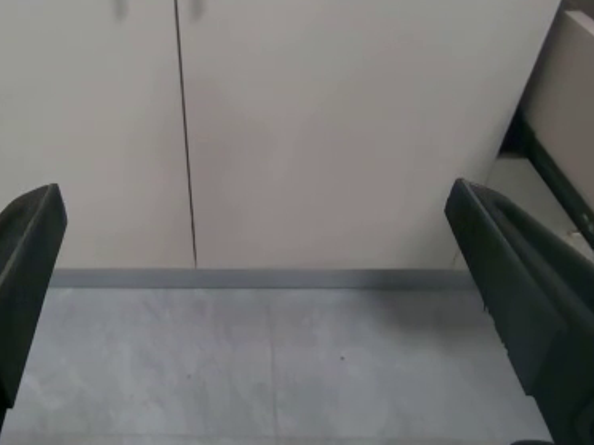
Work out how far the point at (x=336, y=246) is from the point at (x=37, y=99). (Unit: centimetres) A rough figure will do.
48 cm
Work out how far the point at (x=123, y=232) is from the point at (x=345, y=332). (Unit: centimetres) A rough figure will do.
41 cm
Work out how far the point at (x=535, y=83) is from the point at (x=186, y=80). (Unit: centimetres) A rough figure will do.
42 cm
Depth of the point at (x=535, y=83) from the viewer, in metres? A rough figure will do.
0.67 m
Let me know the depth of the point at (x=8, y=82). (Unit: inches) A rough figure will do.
22 in
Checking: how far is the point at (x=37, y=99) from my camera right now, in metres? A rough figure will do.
0.58 m
